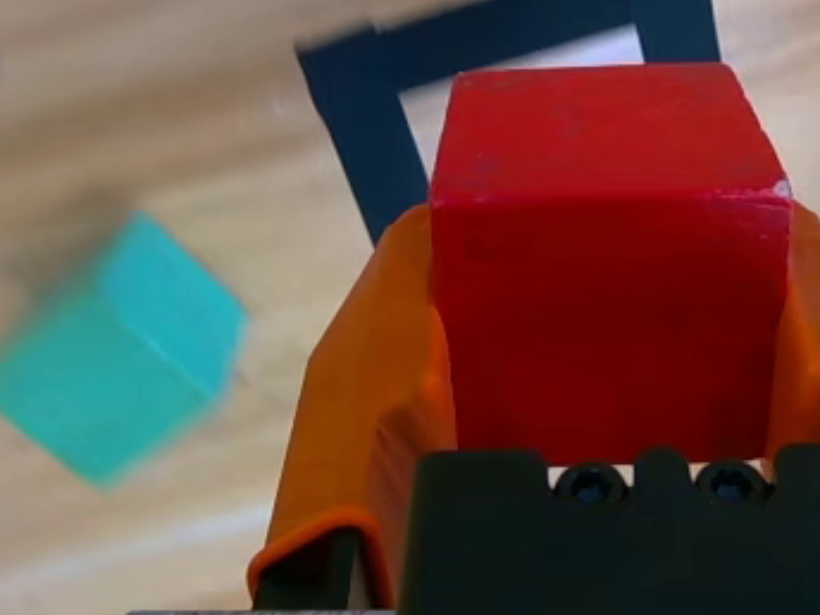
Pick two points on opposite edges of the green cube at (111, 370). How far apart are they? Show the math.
Physical size: about 5.5 cm
Opposite edges: (40, 441), (209, 273)
Size in the image = sqrt((209 - 40)^2 + (441 - 273)^2) = 238 px
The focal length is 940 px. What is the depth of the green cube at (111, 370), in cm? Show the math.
Distance = focal length * physical size / size in the image = 940 * 5.5 / 238 = 21.7 cm
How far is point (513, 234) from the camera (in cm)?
10.5
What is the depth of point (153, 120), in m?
0.231
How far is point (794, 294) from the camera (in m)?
0.110
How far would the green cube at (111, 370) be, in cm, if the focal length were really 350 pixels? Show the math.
Distance = focal length * physical size / size in the image = 350 * 5.5 / 238 = 8.1 cm
